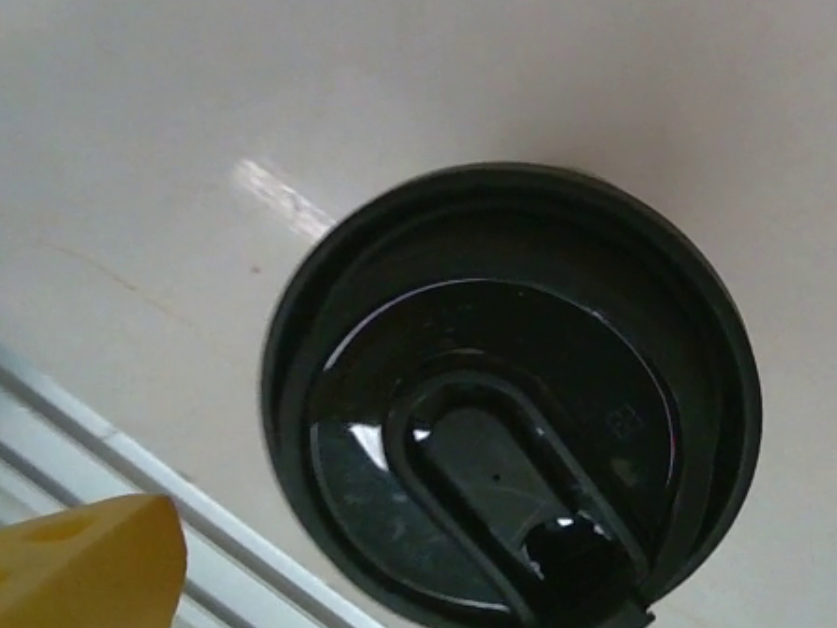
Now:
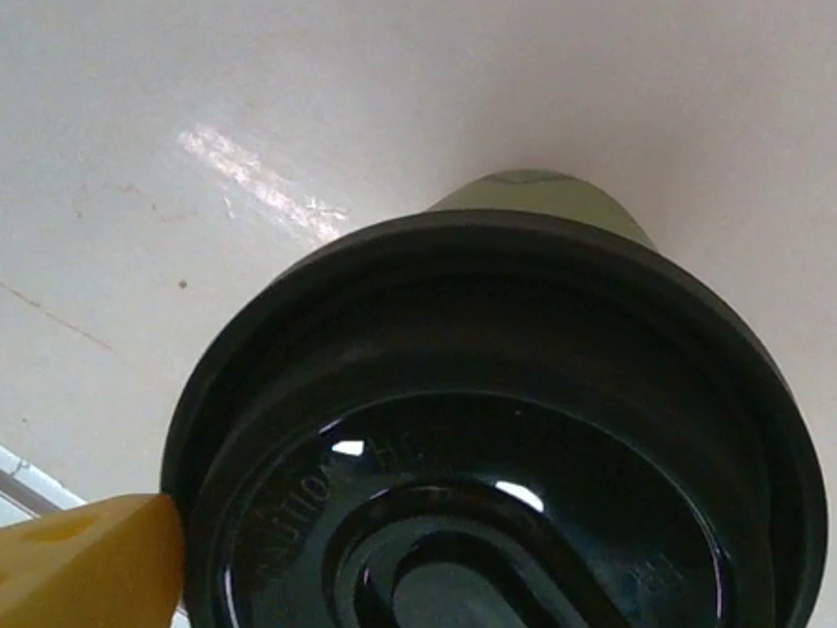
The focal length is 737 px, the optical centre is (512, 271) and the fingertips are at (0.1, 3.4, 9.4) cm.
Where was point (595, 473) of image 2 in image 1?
[576, 341]
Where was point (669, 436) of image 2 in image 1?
[624, 312]
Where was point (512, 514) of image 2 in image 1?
[518, 371]
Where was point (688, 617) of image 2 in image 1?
[647, 456]
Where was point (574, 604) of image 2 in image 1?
[562, 439]
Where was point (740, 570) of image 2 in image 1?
[684, 407]
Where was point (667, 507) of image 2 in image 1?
[630, 368]
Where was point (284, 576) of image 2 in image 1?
[351, 423]
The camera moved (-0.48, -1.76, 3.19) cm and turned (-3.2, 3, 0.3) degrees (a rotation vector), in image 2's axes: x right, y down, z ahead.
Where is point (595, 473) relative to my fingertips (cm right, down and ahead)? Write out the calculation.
Same point in image 1: (576, 341)
Lens distortion: small
With the camera's turn undone = (576, 341) rotated by (3.2, -3, -0.3) degrees = (537, 299)
Disparity in y = 299 − 473 = -174 px
Pixels from centre = 299 − 271 = 28 px
Depth = (focal length × move down − pixels from centre × move ahead) ÷ disparity = (737 × (-1.76) − 28 × 3.19) ÷ (-174) = (-1297.12 − 89.32) ÷ (-174) = -1386.44 ÷ (-174) = 8.0 cm
Right of the camera = (x − centre x) × depth ÷ focal length = (595 − 512) × 8.0 ÷ 737 = 0.9 cm
Down from the camera = (y − centre y) × depth ÷ focal length = (473 − 271) × 8.0 ÷ 737 = 2.2 cm
From the fingertips = (right, down, depth) − fingertips = (0.9, 2.2, 8.0) − (0.1, 3.4, 9.4) = (0.8, -1.2, -1.4) cm
Is that point where the fingertips would close? maybe
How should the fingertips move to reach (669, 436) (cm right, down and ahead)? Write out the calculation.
Same point in image 1: (624, 312)
Lens distortion: small
With the camera's turn undone = (624, 312) rotated by (3.2, -3, -0.3) degrees = (585, 270)
Disparity in y = 270 − 436 = -166 px
Pixels from centre = 270 − 271 = -1 px
Depth = (focal length × move down − pixels from centre × move ahead) ÷ disparity = (737 × (-1.76) − (-1) × 3.19) ÷ (-166) = (-1297.12 − (-3.19)) ÷ (-166) = -1293.93 ÷ (-166) = 7.8 cm
Right of the camera = (x − centre x) × depth ÷ focal length = (669 − 512) × 7.8 ÷ 737 = 1.7 cm
Down from the camera = (y − centre y) × depth ÷ focal length = (436 − 271) × 7.8 ÷ 737 = 1.7 cm
From the fingertips = (right, down, depth) − fingertips = (1.7, 1.7, 7.8) − (0.1, 3.4, 9.4) = (1.6, -1.7, -1.6) cm
Is that point where the fingertips would close? no
